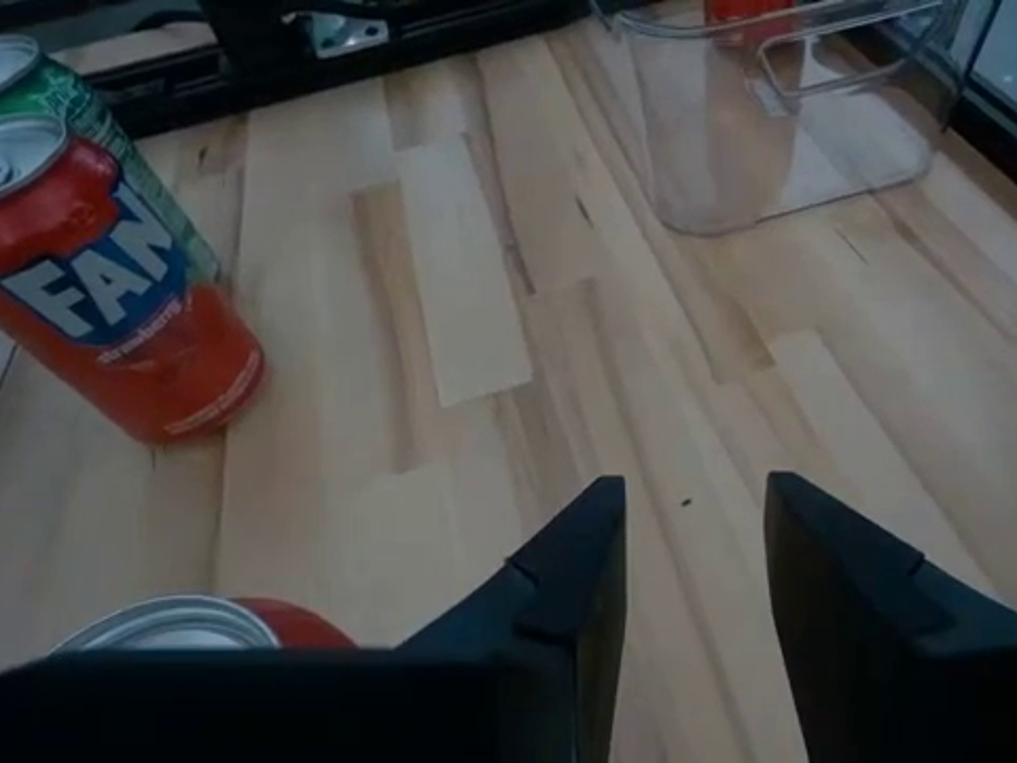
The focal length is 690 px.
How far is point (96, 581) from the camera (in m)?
0.257
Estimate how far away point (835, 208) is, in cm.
33.8
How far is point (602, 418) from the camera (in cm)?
27.6
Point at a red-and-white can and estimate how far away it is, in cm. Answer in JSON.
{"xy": [172, 622], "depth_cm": 11.5}
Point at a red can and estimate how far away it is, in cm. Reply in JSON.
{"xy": [54, 251], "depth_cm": 21.5}
